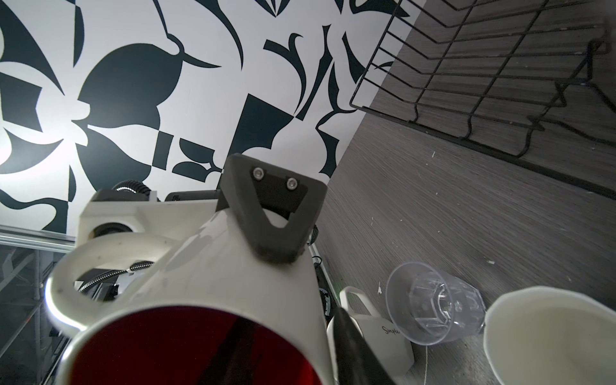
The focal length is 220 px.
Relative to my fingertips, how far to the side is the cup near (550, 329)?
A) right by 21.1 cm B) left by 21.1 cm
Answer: A)
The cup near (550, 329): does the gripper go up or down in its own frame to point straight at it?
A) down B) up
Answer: A)
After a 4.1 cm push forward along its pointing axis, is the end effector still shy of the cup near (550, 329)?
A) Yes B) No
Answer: A)
